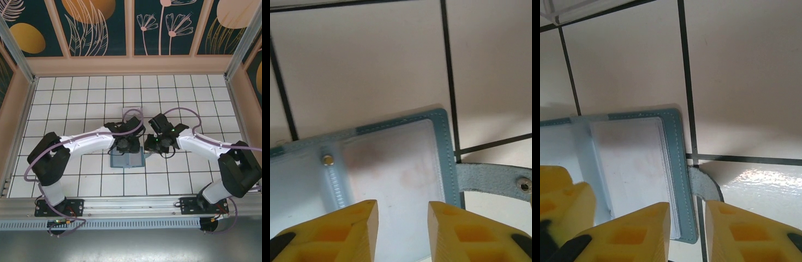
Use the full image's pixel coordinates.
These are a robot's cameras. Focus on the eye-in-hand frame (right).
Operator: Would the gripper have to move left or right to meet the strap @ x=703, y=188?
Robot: right
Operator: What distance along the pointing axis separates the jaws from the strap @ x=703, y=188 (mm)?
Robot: 47
